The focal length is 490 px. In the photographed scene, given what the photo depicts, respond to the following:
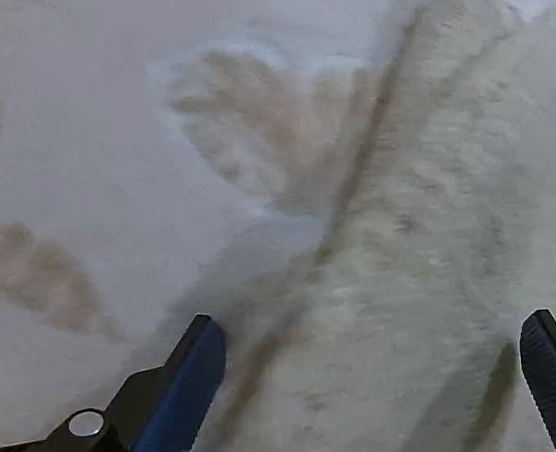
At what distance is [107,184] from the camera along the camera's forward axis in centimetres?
12.0

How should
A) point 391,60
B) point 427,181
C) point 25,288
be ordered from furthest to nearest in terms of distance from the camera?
point 391,60 > point 427,181 > point 25,288

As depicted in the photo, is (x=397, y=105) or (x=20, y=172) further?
(x=397, y=105)

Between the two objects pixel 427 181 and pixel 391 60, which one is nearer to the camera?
pixel 427 181

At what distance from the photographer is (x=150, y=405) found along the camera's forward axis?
8.4 cm

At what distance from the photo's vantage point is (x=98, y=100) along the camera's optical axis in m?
0.124

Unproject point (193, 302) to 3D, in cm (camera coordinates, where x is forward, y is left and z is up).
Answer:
(12.1, 2.1, -1.9)

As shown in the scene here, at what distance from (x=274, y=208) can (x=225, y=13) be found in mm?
64

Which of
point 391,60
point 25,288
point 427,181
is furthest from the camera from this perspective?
point 391,60

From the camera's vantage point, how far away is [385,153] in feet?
0.476

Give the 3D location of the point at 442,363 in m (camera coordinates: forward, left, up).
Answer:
(0.125, -0.044, -0.038)

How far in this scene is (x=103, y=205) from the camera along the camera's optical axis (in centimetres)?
11.9

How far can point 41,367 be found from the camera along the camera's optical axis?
0.106 m

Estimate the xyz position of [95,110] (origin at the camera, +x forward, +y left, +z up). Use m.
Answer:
(0.123, 0.049, 0.029)

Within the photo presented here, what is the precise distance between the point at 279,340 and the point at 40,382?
0.061 m

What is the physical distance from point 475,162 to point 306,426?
0.096 meters

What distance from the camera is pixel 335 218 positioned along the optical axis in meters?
0.140

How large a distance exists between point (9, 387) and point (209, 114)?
89 mm

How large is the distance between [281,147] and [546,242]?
92mm

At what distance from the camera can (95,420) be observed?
0.079 m

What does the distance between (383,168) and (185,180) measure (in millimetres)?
58

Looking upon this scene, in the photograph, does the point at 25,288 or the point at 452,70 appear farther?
the point at 452,70

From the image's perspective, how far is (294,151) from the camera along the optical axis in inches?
5.55
